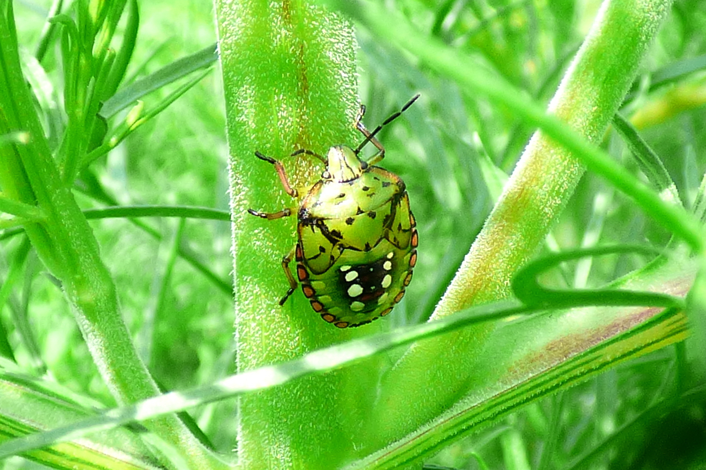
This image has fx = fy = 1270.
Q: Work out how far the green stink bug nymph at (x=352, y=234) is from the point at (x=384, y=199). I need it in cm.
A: 0.4 cm.
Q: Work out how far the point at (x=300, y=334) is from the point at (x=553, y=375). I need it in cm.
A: 1.0 cm.
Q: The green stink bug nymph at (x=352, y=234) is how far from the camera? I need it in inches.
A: 2.6 in.
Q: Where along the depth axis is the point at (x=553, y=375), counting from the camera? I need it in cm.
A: 4.9 cm.
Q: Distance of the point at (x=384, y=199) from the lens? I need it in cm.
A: 6.8 cm.
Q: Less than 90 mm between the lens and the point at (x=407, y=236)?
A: Yes.
